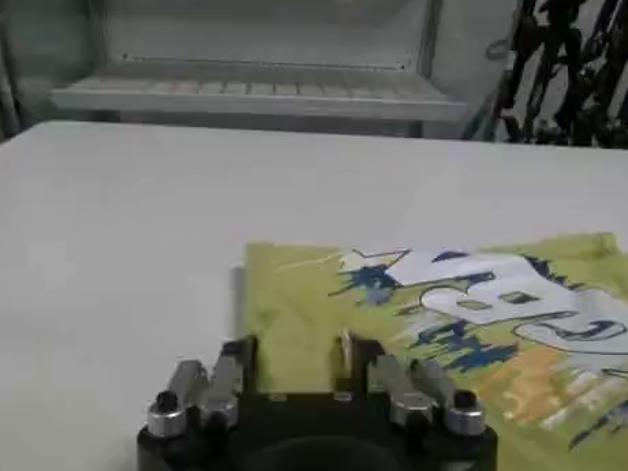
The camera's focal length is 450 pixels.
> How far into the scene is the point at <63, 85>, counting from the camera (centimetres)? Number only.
99.2
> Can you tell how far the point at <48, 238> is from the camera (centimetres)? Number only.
30.4
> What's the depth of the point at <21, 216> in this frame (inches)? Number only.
12.9
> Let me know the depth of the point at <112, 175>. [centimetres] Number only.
40.7
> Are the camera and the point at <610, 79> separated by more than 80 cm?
Yes
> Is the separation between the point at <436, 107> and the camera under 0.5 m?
No
